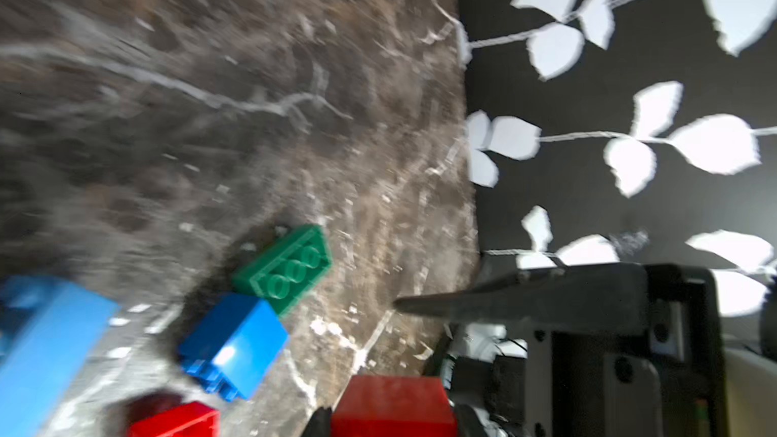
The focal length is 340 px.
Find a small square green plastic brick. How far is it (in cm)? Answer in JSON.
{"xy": [287, 269], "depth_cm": 21.3}
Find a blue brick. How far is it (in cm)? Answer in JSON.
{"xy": [229, 352], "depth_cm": 16.8}
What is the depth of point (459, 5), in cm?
61.4
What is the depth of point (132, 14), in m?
0.157
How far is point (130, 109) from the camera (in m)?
0.157
